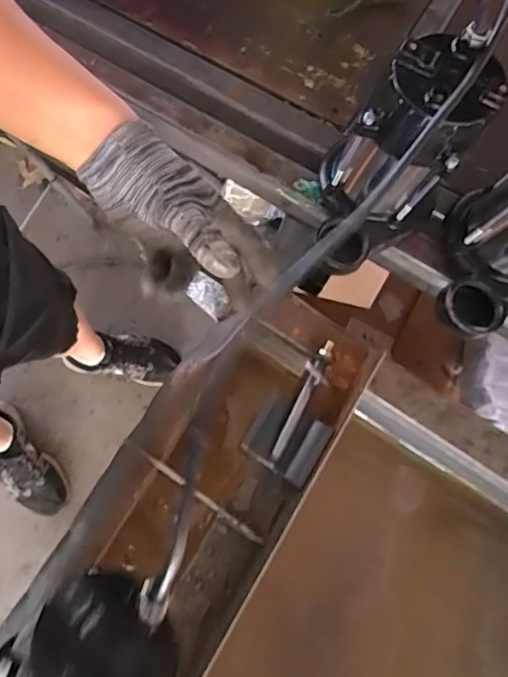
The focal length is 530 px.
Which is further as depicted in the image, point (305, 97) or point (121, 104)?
point (305, 97)

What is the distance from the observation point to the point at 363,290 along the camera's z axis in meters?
1.097

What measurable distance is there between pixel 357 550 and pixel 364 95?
0.613m

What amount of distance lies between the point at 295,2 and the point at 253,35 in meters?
0.075

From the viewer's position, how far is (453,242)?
565 mm

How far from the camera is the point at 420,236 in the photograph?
0.581 m

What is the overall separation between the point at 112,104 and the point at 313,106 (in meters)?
0.320

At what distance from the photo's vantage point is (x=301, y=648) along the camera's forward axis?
2.629 feet

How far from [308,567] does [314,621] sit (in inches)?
2.44

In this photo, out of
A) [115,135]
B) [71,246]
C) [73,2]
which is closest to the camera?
[115,135]

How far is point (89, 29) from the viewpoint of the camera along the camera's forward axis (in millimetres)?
591

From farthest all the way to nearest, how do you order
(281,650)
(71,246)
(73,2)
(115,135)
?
(281,650) → (73,2) → (71,246) → (115,135)

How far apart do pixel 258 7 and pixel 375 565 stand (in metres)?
0.764

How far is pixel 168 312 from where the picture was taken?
552 millimetres

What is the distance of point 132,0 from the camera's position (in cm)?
60.5

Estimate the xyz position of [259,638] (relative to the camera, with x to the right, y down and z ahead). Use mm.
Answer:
(-3, 382, 803)

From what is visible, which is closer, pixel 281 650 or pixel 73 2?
pixel 73 2

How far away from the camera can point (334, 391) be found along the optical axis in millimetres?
551

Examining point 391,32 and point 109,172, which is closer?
point 109,172

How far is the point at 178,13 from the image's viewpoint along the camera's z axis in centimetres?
60.8

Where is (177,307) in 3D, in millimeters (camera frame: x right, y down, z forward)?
(-81, -36, 546)

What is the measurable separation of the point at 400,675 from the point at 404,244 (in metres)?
0.547

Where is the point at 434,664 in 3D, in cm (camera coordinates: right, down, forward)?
(21.0, 38.7, 78.9)
